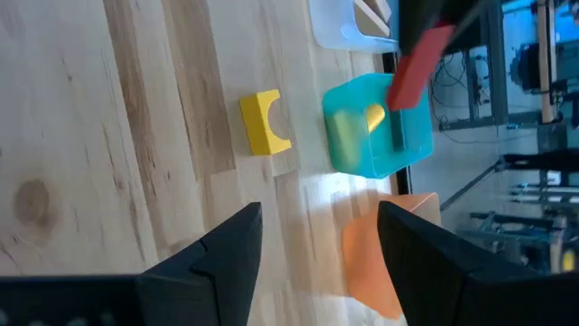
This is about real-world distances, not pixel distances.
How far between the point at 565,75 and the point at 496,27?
22.88 inches

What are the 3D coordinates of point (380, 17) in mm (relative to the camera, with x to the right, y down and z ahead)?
(146, -232, 468)

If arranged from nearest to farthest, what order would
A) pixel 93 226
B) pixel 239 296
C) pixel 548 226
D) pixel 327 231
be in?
1. pixel 239 296
2. pixel 93 226
3. pixel 327 231
4. pixel 548 226

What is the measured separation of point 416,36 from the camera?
0.23 meters

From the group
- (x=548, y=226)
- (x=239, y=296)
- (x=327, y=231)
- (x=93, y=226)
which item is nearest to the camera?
(x=239, y=296)

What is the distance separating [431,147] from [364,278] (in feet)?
0.77

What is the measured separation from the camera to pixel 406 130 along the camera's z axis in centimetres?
49.1

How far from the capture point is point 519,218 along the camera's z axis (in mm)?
3001

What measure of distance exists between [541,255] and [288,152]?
334.0 cm

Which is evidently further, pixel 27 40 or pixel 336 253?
pixel 336 253

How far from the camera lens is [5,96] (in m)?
0.18

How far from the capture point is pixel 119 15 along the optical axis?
0.23 m

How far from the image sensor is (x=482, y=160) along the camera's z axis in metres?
3.66

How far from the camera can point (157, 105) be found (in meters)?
0.24

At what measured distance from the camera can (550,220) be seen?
2784 millimetres

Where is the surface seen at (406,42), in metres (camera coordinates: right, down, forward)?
(0.094, -0.097, 0.235)

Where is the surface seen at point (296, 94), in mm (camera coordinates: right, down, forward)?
(8, -82, 355)

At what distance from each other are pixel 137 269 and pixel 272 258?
13.9 cm

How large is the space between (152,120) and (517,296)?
0.25m

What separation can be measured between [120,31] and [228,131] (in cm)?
11.7

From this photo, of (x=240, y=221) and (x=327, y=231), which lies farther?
(x=327, y=231)

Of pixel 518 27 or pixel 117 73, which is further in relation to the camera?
pixel 518 27

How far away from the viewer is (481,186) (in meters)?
3.49
